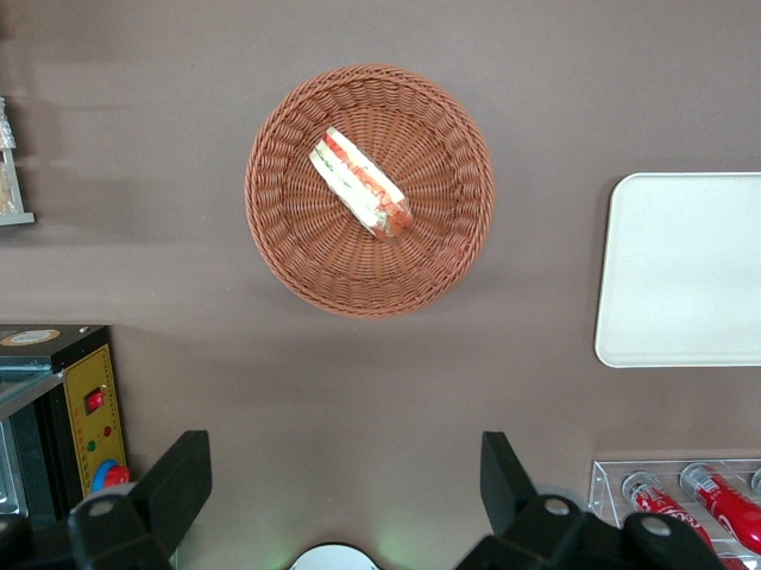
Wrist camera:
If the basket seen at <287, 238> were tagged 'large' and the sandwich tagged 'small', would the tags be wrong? No.
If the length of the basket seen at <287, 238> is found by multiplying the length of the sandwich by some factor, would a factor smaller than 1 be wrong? Yes.
